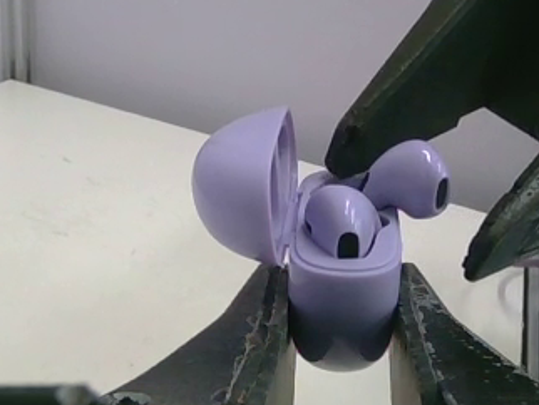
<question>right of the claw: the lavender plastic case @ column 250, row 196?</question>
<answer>no</answer>
